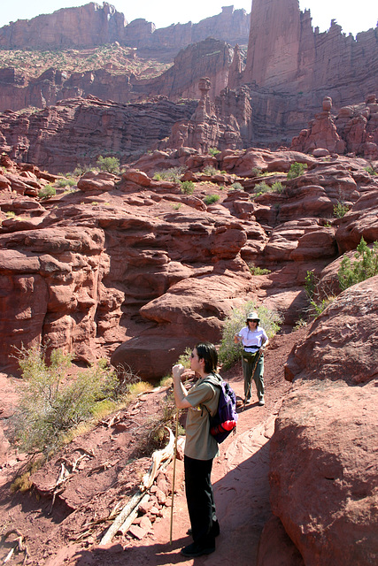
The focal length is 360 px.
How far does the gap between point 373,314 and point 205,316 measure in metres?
7.90

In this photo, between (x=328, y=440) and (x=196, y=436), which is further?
(x=196, y=436)

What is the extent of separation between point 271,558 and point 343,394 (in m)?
1.27

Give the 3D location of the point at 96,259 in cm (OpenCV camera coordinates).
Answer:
(-355, -90, 1358)

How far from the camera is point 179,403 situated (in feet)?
10.0

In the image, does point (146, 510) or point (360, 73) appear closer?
point (146, 510)

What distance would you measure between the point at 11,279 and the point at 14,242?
5.75ft

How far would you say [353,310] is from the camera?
3.51 m

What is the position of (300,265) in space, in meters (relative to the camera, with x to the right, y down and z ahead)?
(4.38, -0.68, 13.95)

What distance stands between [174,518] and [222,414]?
1716mm

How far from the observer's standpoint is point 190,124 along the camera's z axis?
43.4m

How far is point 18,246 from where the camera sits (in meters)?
12.0

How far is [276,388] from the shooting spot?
6.77 meters

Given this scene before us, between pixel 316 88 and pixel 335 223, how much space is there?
173ft

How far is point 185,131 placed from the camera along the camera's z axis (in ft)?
140

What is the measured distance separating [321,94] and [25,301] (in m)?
57.7

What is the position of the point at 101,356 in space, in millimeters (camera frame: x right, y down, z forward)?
(-3170, 2674, 12852)

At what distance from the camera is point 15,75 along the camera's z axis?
70812mm

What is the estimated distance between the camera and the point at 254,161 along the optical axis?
105 ft

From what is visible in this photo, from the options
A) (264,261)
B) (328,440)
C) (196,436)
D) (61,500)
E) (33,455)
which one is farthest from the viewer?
(264,261)

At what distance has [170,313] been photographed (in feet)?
36.5

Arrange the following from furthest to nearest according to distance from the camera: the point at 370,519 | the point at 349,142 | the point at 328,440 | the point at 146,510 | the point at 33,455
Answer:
the point at 349,142
the point at 33,455
the point at 146,510
the point at 328,440
the point at 370,519

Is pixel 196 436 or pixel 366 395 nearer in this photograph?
pixel 366 395
